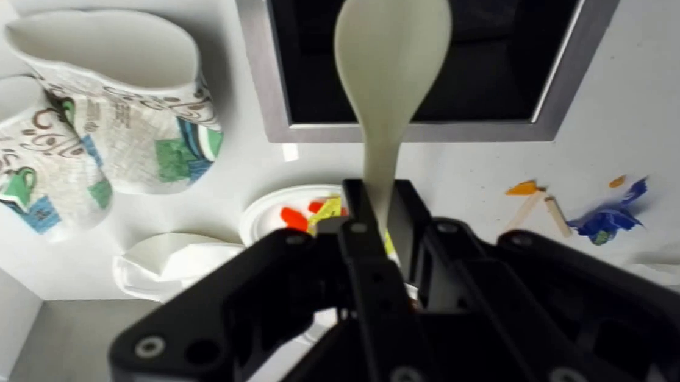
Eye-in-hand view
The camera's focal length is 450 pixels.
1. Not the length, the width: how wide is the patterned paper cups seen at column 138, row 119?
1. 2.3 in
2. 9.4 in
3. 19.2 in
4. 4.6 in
4
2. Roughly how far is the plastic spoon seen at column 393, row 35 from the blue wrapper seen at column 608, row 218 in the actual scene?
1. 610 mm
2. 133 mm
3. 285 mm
3
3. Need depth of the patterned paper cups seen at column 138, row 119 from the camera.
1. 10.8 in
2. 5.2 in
1
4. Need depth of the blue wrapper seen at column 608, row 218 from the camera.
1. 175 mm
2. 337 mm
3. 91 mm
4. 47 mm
2
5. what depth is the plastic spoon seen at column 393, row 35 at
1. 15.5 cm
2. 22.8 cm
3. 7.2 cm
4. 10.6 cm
1
